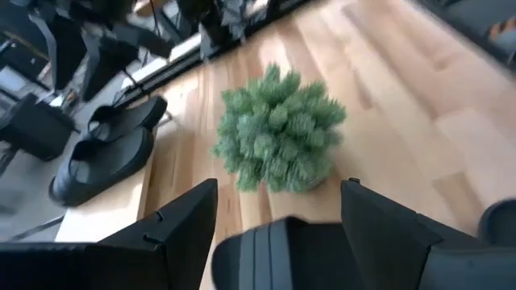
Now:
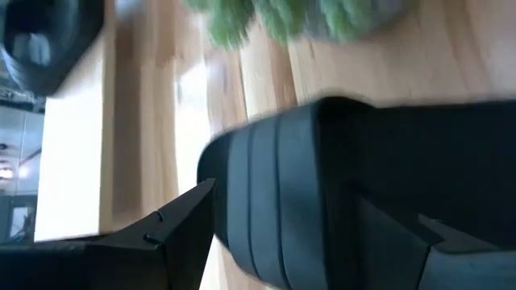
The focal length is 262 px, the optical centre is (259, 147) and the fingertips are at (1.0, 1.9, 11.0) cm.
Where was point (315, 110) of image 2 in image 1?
[286, 220]
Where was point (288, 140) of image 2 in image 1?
[274, 237]
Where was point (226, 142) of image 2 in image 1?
[241, 239]
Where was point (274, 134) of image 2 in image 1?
[268, 234]
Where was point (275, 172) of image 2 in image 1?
[269, 259]
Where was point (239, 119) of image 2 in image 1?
[237, 230]
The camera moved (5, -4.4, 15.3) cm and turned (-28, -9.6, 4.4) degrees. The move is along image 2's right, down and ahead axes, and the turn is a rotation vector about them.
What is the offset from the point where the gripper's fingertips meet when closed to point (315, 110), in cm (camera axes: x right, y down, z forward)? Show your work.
Match in image 1: (286, 220)
Lens distortion: small, but the point shifts too little to triangulate reliably
Depth ~ 10.0 cm
Right of the camera = (x - centre x) * depth / focal length = (315 - 259) * 10.0 / 262 = 2.1 cm
Down from the camera = (y - centre y) * depth / focal length = (110 - 147) * 10.0 / 262 = -1.4 cm
From the fingertips = (right, down, depth) - fingertips = (2.1, -1.4, 10.0) - (1.0, 1.9, 11.0) = (1.1, -3.3, -1.0) cm
Is that point where the fingertips would close? no
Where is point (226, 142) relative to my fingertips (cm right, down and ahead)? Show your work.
Match in image 1: (241, 239)
Lens distortion: small
With the camera's turn undone = (241, 239) rotated by (28, 9.6, -4.4) degrees = (288, 106)
Parallax in x = 288 - 226 = 62 px
Pixels from centre = 288 - 259 = 29 px
Depth = (focal length * move right - pixels from centre * move ahead) / parallax = (262 * 5 - 29 * 15.3) / 62 = (1310 - 443.7) / 62 = 866.3 / 62 = 14.0 cm
Right of the camera = (x - centre x) * depth / focal length = (226 - 259) * 14.0 / 262 = -1.8 cm
Down from the camera = (y - centre y) * depth / focal length = (142 - 147) * 14.0 / 262 = -0.3 cm
From the fingertips = (right, down, depth) - fingertips = (-1.8, -0.3, 14.0) - (1.0, 1.9, 11.0) = (-2.8, -2.2, 3.0) cm
Is that point where the fingertips would close? no
